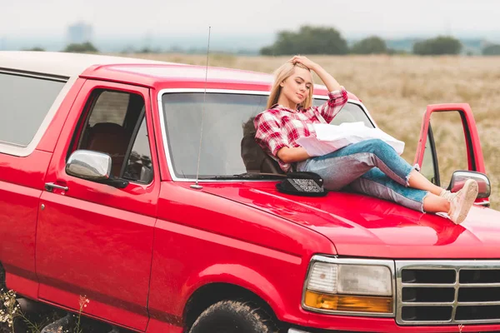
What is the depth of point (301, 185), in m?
6.738
